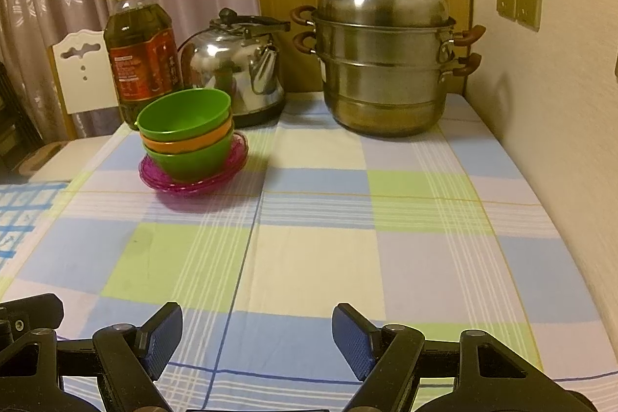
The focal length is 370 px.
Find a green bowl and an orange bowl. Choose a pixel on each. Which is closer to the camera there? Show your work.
Green bowl: at (183, 114), depth ≈ 60.2 cm
Orange bowl: at (196, 143), depth ≈ 51.0 cm
Compare the depths: 51.0 < 60.2
Closer to the camera: orange bowl
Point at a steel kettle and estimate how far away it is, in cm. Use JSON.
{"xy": [234, 57], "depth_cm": 68.4}
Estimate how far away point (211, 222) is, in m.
0.53
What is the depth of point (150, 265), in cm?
47.4
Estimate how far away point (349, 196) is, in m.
0.53
